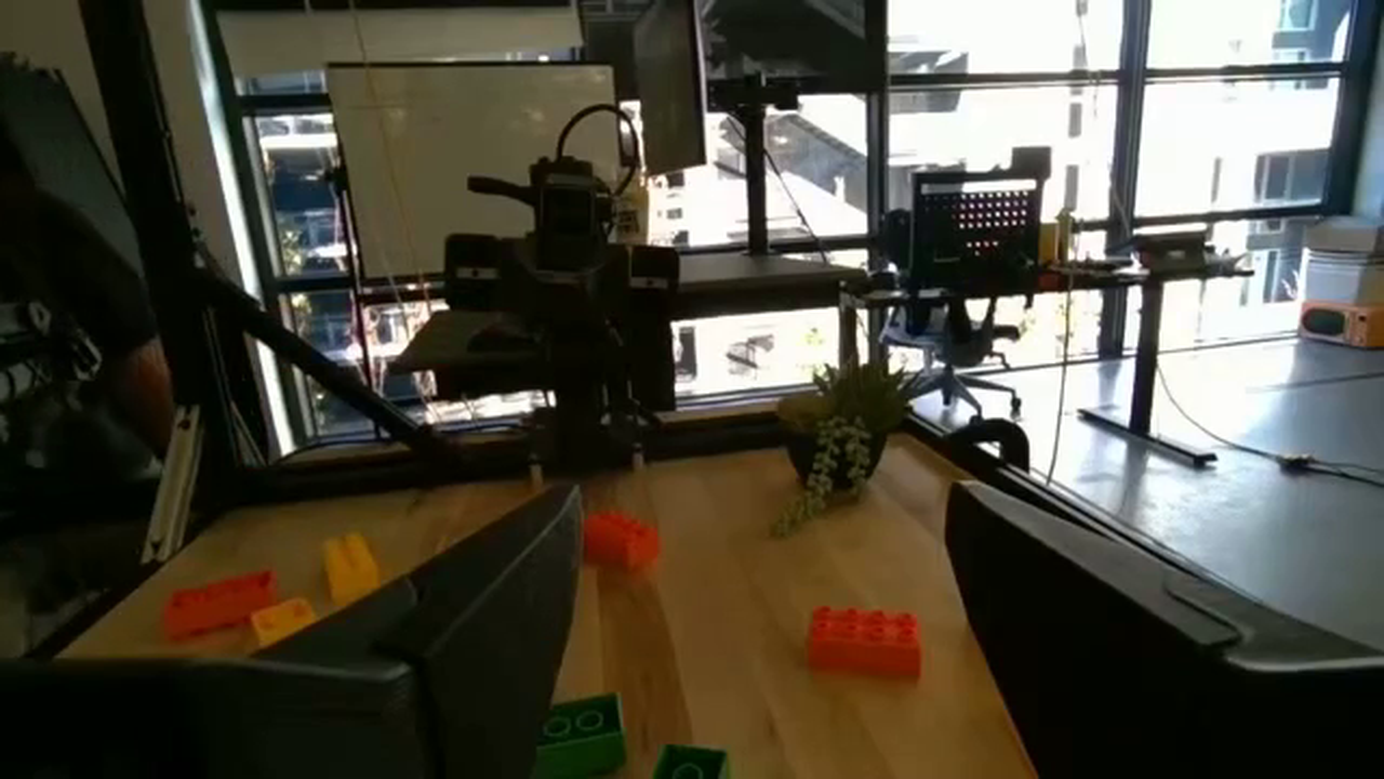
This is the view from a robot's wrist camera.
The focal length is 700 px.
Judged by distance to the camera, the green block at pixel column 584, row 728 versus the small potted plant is closer.
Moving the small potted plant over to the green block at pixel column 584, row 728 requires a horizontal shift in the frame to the left.
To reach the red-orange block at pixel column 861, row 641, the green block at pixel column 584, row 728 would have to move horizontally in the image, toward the right.
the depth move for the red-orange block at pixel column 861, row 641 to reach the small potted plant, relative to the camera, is farther
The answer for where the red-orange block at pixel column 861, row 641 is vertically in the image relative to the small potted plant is down.
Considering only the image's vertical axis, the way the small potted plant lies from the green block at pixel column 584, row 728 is up.
